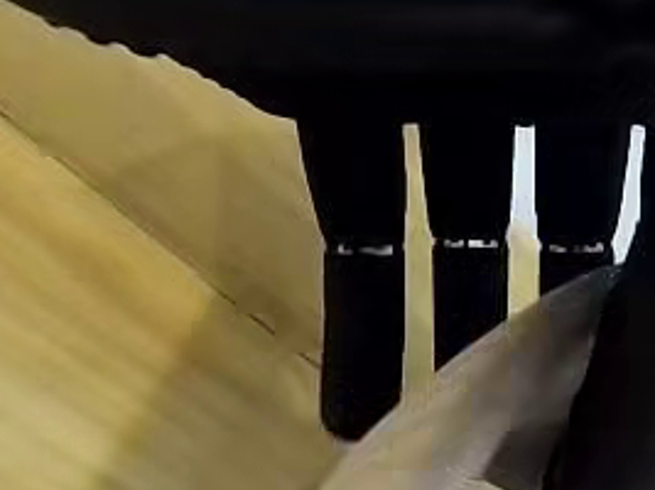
### How do the spot at pixel (651,258) and the spot at pixel (445,464) compare, which is closer to the camera?
the spot at pixel (651,258)

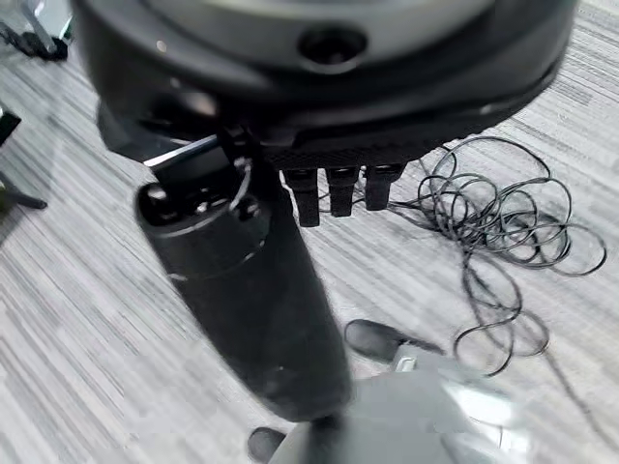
### How do the spot at pixel (69,401) and the spot at pixel (588,185) compare, which is closer to the camera?
the spot at pixel (588,185)

